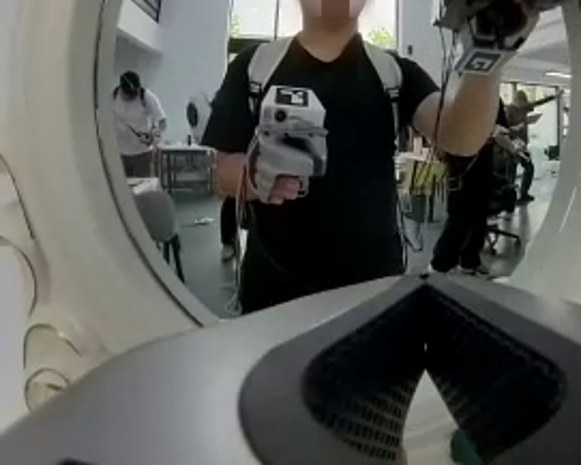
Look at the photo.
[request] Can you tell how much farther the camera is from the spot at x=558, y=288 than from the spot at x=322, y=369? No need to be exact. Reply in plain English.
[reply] I'd say 196 mm.
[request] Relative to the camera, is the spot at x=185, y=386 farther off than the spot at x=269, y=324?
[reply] no
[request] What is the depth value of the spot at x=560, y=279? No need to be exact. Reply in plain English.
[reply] 272 mm, roughly.
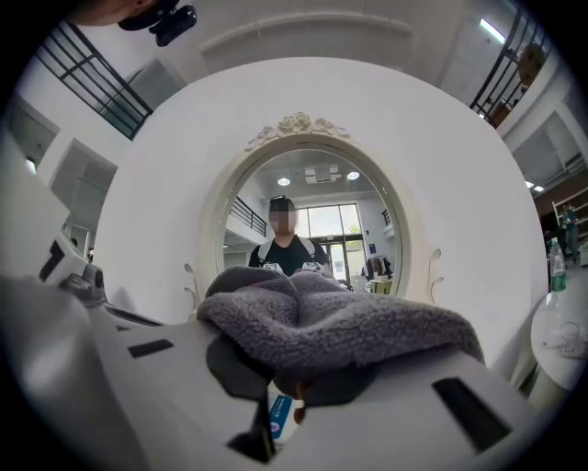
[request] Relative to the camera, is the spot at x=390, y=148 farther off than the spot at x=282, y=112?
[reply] no
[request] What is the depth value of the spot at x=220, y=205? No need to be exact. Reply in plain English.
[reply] 348 mm, roughly.
